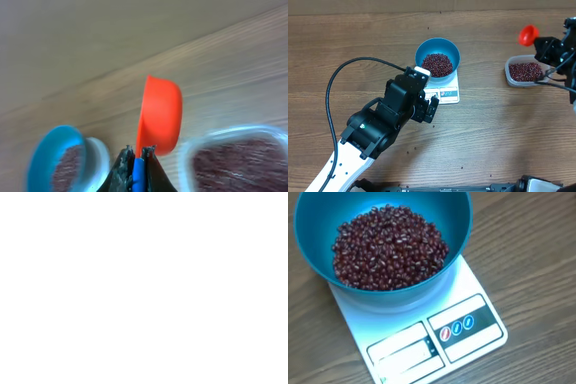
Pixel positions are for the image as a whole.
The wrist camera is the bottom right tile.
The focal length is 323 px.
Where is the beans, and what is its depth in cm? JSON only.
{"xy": [389, 247], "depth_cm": 33.9}
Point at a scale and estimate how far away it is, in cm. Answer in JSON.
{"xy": [410, 349], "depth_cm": 34.4}
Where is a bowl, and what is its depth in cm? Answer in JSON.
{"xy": [321, 197], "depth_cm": 33.2}
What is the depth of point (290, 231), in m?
0.419
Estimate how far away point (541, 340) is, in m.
0.364
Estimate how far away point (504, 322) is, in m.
0.372
